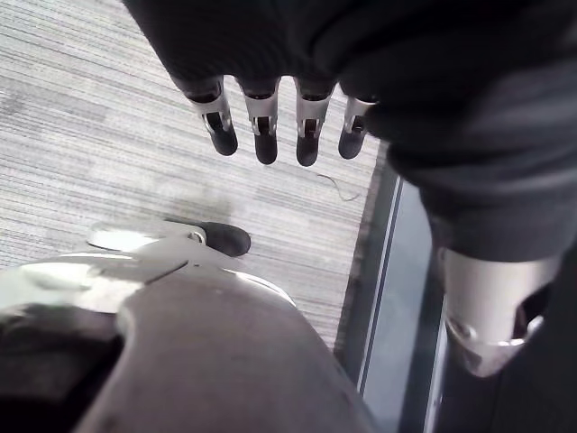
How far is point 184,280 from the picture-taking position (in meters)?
0.144

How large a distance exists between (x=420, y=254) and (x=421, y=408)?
0.929ft

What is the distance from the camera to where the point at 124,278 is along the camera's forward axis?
133 mm

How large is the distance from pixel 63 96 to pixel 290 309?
0.615 m

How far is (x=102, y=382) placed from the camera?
2.73 inches

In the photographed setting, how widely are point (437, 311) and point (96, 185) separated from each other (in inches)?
27.05

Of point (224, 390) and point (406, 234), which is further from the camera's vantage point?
point (406, 234)

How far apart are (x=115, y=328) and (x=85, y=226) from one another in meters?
0.540

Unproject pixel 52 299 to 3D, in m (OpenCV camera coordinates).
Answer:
(-0.091, 0.028, 0.102)

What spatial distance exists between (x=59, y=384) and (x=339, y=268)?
0.596 metres

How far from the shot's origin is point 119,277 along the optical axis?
13.3 cm

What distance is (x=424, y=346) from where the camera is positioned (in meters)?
0.517

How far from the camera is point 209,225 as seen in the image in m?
0.564

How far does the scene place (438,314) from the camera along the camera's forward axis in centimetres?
52.6

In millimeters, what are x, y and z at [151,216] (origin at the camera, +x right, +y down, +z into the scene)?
(-287, -14, 542)

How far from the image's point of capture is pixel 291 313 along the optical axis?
0.506 feet

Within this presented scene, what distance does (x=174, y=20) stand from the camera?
0.238 ft

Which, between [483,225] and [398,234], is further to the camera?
[398,234]

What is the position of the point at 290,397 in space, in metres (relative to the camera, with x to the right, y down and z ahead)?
(-0.002, 0.055, 0.087)

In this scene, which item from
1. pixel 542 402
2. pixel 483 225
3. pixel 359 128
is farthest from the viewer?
pixel 542 402

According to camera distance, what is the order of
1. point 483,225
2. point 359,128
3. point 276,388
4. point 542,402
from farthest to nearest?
point 542,402 → point 359,128 → point 276,388 → point 483,225

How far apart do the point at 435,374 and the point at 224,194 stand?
1.778ft

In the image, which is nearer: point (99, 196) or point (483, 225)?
point (483, 225)
